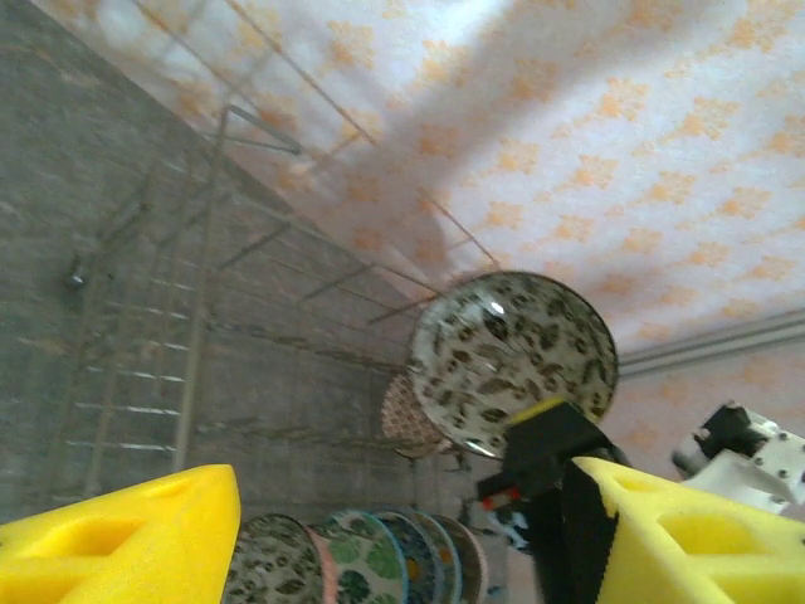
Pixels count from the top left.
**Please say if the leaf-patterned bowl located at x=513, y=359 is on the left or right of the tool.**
The side of the gripper that the leaf-patterned bowl located at x=513, y=359 is on is the right.

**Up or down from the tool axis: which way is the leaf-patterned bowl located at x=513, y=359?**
For pointing at the leaf-patterned bowl located at x=513, y=359, the required vertical shift in the end effector's frame is down.

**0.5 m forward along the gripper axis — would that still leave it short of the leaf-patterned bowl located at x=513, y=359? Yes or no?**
no

